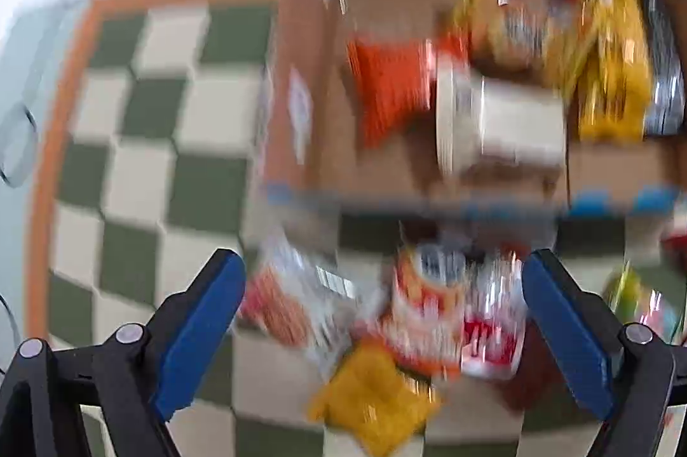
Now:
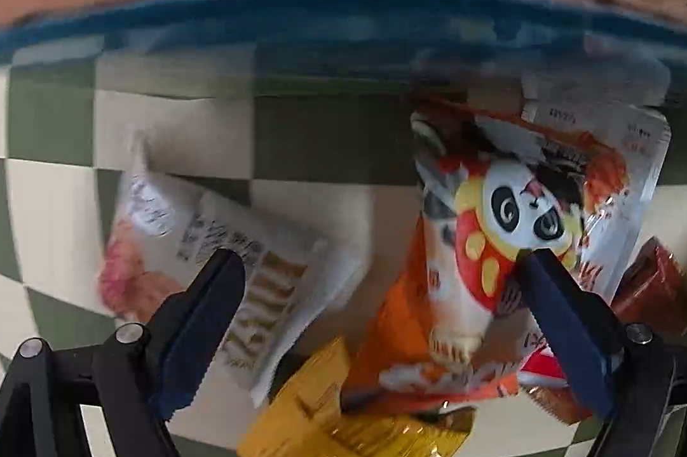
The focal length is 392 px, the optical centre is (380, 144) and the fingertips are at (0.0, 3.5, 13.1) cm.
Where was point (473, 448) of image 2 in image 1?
[449, 420]
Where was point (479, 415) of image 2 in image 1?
[453, 397]
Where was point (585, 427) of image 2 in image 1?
[531, 418]
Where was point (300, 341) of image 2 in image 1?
[349, 342]
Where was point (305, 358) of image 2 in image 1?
[352, 352]
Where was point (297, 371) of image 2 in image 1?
[348, 359]
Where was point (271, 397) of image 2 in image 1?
[332, 375]
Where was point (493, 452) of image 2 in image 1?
[465, 429]
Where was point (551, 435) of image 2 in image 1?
[504, 422]
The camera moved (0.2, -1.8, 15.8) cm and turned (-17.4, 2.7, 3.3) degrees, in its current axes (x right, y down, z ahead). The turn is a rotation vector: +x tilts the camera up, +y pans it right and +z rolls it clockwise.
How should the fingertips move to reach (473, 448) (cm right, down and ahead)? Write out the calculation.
In image 1: (449, 420)
Lens distortion: significant, but it mostly cancels in the depth
Without the rotation = (449, 420) rotated by (17.4, -2.7, -3.3) degrees = (432, 265)
Parallax in y = 265 − 448 = -183 px
Pixels from centre = 265 − 144 = 121 px
Depth = (focal length × move down − pixels from centre × move ahead) ÷ parallax = (392 × (-1.8) − 121 × 15.8) ÷ (-183) = (-705.6 − 1911.8) ÷ (-183) = -2617.4 ÷ (-183) = 14.3 cm
Right of the camera ≈ 4.5 cm
Down from the camera ≈ 14.7 cm
From the fingertips = (right, down, depth) − fingertips = (4.5, 14.7, 14.3) − (0.0, 3.5, 13.1) = (4.5, 11.2, 1.2) cm
Between the fingers? no
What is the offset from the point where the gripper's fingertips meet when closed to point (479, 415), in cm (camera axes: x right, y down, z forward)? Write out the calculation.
In image 1: (453, 397)
Lens distortion: significant, but it mostly cancels in the depth
Without the rotation = (453, 397) rotated by (17.4, -2.7, -3.3) degrees = (435, 248)
Parallax in y = 248 − 415 = -167 px
Pixels from centre = 248 − 144 = 104 px
Depth = (focal length × move down − pixels from centre × move ahead) ÷ parallax = (392 × (-1.8) − 104 × 15.8) ÷ (-167) = (-705.6 − 1643.2) ÷ (-167) = -2348.8 ÷ (-167) = 14.1 cm
Right of the camera ≈ 4.4 cm
Down from the camera ≈ 12.2 cm
From the fingertips = (right, down, depth) − fingertips = (4.4, 12.2, 14.1) − (0.0, 3.5, 13.1) = (4.4, 8.7, 1.0) cm
Between the fingers? no
